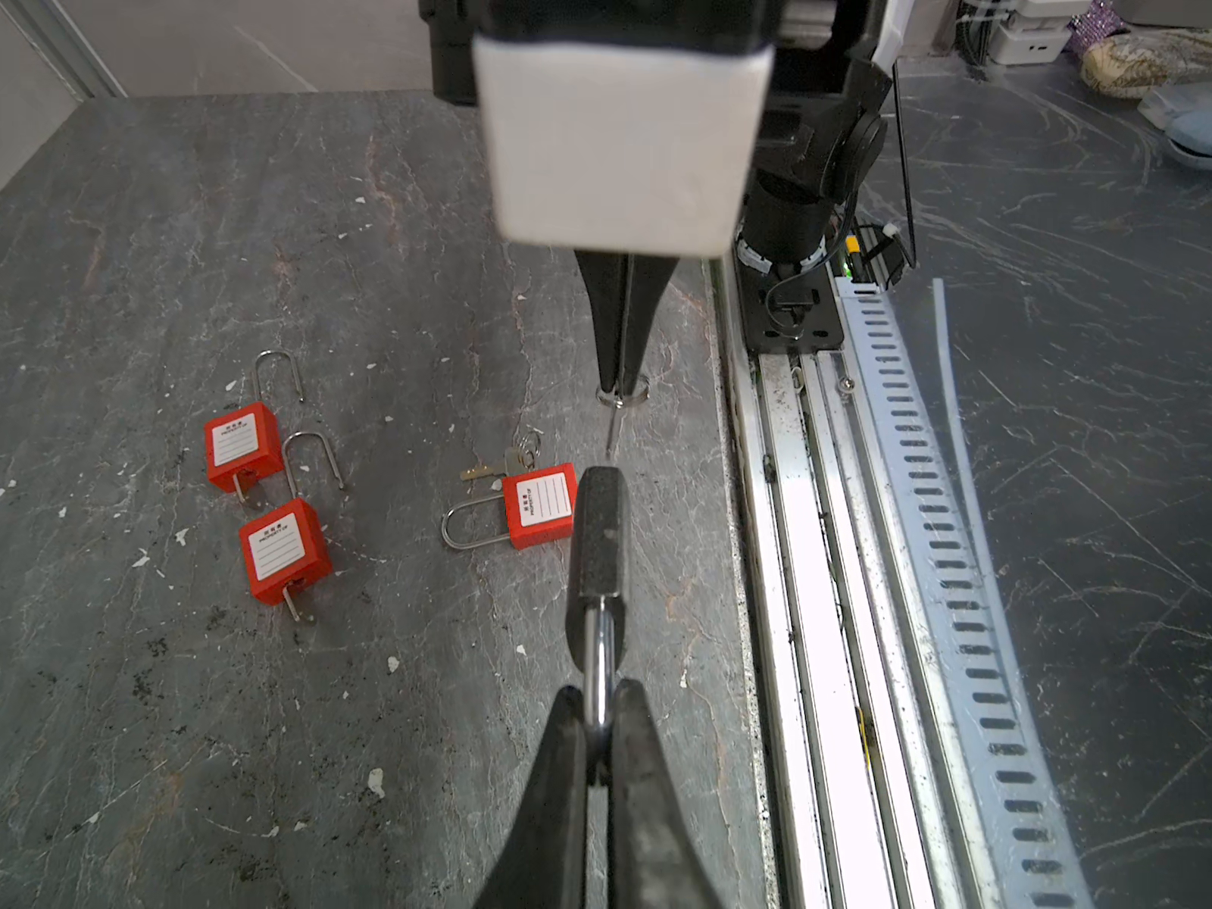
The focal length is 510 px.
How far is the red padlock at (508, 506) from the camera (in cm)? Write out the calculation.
Physical size ~ 3.9 cm
Endpoints: (503, 482), (519, 548)
Size in the image = sqrt((519 - 503)**2 + (548 - 482)**2) = 68 px
Distance = focal length * physical size / size in the image = 510 * 3.9 / 68 = 29.2 cm
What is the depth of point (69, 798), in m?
0.260
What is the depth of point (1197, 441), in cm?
32.9
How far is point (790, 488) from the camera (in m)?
0.328
